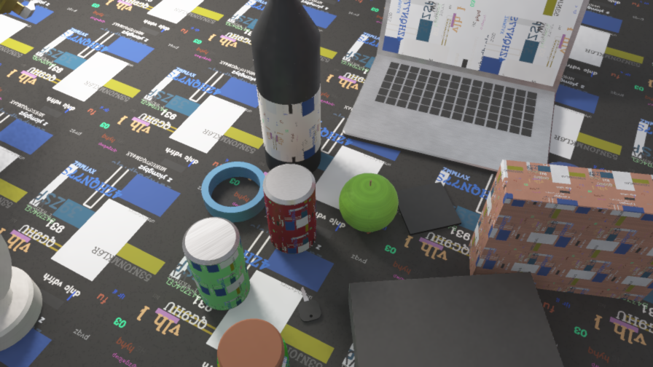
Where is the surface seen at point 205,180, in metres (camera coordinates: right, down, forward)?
(-0.179, -0.005, 0.800)

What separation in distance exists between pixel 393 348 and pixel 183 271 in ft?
0.991

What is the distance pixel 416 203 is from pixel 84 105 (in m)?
0.594

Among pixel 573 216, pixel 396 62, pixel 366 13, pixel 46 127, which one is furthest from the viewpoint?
pixel 366 13

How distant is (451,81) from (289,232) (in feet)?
1.461

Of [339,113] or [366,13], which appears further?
[366,13]

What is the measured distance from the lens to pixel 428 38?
967 mm

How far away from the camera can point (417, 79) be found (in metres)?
0.963

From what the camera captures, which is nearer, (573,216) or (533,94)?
(573,216)

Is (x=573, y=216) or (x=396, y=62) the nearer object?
(x=573, y=216)

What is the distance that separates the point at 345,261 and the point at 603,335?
33.8 centimetres

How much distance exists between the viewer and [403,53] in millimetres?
993

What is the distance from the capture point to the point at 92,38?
3.461 feet

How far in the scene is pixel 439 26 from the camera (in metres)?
0.951

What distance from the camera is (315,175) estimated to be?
2.749ft

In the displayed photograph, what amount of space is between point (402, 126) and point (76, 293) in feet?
1.788

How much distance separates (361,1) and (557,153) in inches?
20.70

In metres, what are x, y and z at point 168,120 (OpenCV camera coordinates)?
(-0.267, -0.107, 0.913)

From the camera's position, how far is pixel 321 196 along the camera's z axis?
81.3cm

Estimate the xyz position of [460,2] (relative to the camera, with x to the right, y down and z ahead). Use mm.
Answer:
(230, -310, 923)

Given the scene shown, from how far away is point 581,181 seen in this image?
0.596 metres

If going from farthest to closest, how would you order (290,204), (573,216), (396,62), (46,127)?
(396,62)
(46,127)
(290,204)
(573,216)

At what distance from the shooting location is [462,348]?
62.1 cm
